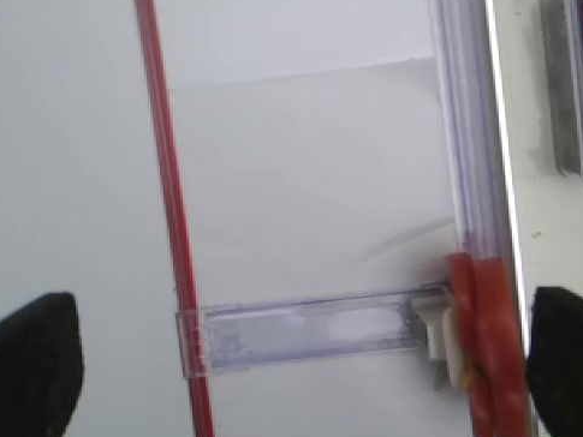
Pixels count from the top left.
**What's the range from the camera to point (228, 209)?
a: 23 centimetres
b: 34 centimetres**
b

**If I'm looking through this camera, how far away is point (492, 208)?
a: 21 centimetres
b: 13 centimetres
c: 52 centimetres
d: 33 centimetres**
d

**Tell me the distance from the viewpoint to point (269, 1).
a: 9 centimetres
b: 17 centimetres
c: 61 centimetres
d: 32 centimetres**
d

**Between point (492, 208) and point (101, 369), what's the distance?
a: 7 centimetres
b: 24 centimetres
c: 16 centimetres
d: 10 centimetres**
b

